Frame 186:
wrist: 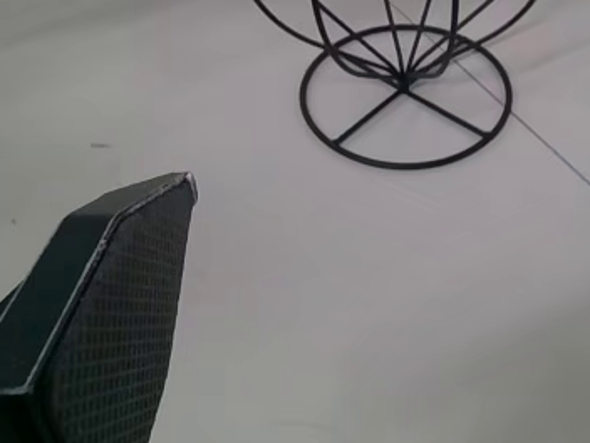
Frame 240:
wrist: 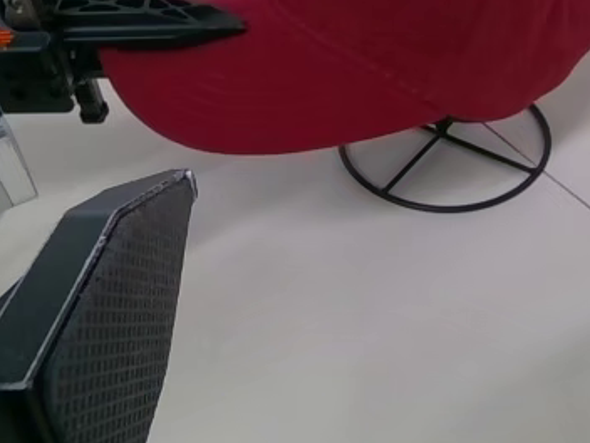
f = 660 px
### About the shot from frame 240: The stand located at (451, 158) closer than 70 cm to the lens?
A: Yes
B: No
A: Yes

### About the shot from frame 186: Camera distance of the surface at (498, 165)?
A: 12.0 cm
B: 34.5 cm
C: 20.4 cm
B: 34.5 cm

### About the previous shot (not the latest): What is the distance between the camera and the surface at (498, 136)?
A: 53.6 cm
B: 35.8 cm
B: 35.8 cm

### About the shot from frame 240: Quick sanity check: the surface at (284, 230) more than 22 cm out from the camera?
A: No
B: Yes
B: Yes

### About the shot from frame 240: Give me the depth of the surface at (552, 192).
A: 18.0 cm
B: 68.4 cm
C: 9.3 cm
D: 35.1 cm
D: 35.1 cm

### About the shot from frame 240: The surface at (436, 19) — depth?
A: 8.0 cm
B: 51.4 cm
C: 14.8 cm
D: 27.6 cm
D: 27.6 cm

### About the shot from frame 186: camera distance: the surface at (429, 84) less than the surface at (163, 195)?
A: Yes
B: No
B: No

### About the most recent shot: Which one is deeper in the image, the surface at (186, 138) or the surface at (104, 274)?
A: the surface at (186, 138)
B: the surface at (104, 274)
A: the surface at (186, 138)

